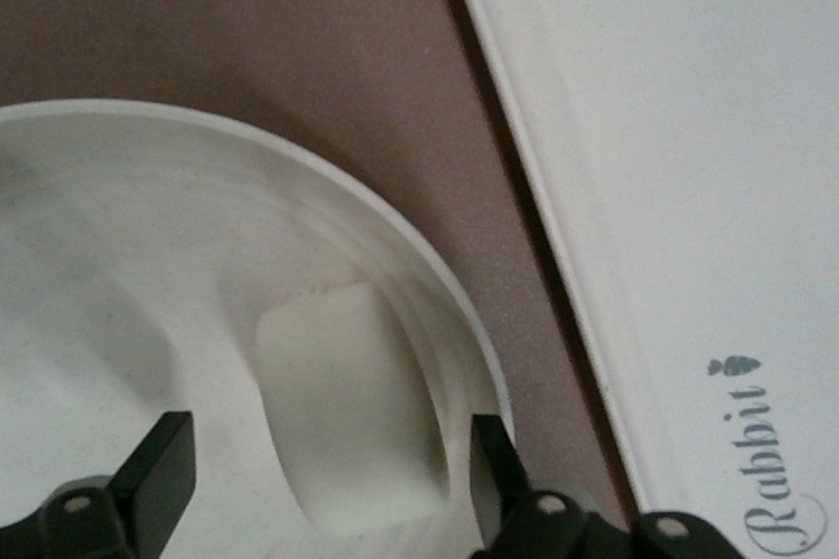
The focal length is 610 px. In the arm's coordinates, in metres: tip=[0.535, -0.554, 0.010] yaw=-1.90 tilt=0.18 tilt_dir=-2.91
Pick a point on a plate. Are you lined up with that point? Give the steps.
Plate: at (53, 257)
Where the gripper would land: (331, 460)
Gap right in the picture ≈ -0.068 m
Gap up in the picture ≈ 0.059 m
Picture right, in the arm's axes = (cos(yaw), sin(yaw)) = (cos(-1.90), sin(-1.90)) = (-0.323, -0.946)
Picture up, in the arm's axes = (-sin(yaw), cos(yaw)) = (0.946, -0.323)
Move = gap right * picture right + gap up * picture up = -0.068 * (-0.323, -0.946) + 0.059 * (0.946, -0.323) = (0.078, 0.045) m
Target = tip + move = (0.535, -0.554) + (0.078, 0.045) = (0.613, -0.509) m
Distance to move = sqrt(0.078^2 + 0.045^2) = 0.090 m
Lined up (within 0.02 m)? 0.090 >= 0.02, so no
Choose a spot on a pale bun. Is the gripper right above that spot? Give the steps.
Pale bun: at (349, 421)
Where the gripper would land: (331, 460)
Gap right in the picture ≈ 0.005 m
Gap up in the picture ≈ 0.021 m
Picture right, in the arm's axes = (cos(yaw), sin(yaw)) = (cos(-1.90), sin(-1.90)) = (-0.323, -0.946)
Picture up, in the arm's axes = (-sin(yaw), cos(yaw)) = (0.946, -0.323)
Move = gap right * picture right + gap up * picture up = 0.005 * (-0.323, -0.946) + 0.021 * (0.946, -0.323) = (0.018, -0.012) m
Target = tip + move = (0.535, -0.554) + (0.018, -0.012) = (0.553, -0.566) m
Distance to move = sqrt(0.018^2 + (-0.012)^2) = 0.022 m
Lined up (within 0.02 m)? 0.022 >= 0.02, so no
